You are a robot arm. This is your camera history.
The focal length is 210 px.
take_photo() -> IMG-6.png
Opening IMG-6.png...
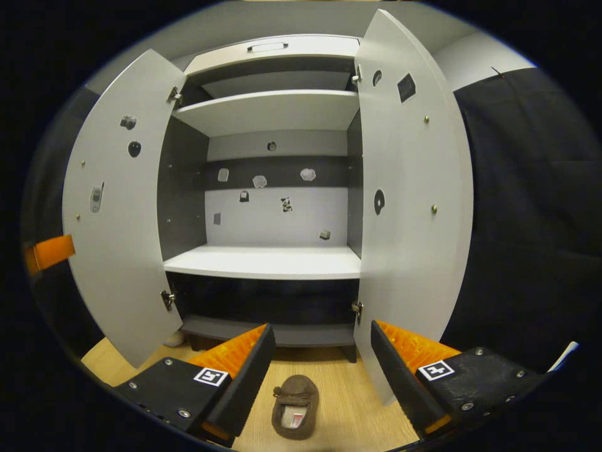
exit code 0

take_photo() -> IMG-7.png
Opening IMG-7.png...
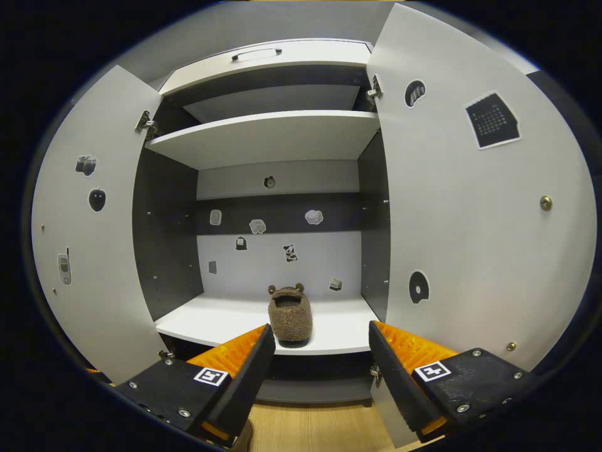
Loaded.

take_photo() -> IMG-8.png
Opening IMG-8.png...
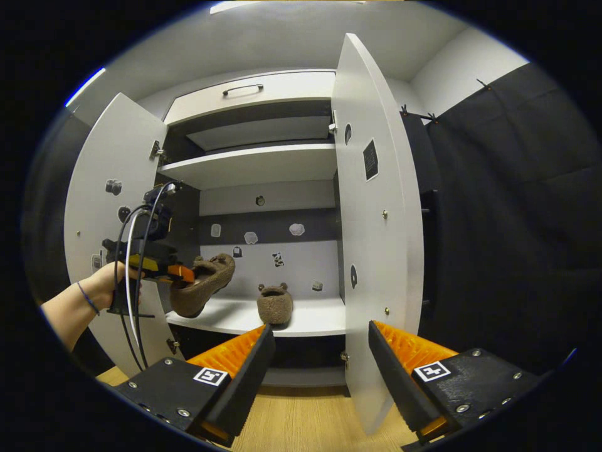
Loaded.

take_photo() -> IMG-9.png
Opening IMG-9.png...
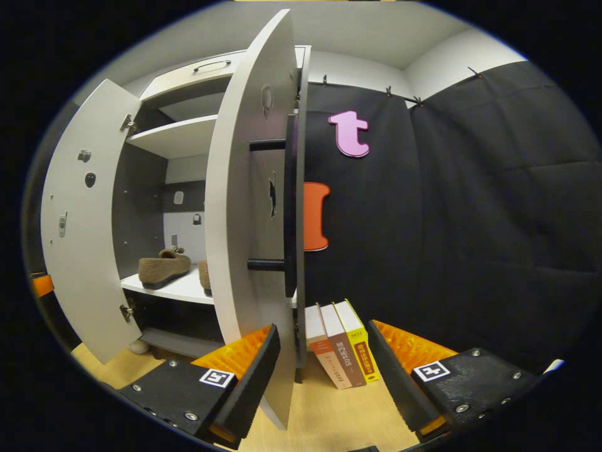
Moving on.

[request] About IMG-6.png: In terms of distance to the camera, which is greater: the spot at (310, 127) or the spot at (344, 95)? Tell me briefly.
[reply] The spot at (310, 127), I'd say.
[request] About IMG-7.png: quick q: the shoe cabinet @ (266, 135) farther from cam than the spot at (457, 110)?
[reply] Yes
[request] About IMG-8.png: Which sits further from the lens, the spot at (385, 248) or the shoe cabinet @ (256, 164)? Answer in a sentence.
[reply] It would be the shoe cabinet @ (256, 164).
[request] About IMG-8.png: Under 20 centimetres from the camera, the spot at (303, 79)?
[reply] No
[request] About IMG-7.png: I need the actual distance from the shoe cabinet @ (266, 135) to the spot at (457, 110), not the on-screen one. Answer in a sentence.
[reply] It comes to 39.0 centimetres.
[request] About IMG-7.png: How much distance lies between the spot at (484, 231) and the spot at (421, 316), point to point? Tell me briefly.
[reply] Around 13.6 centimetres.
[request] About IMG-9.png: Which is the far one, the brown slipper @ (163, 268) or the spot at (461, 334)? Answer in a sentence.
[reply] The spot at (461, 334) is the farther one.
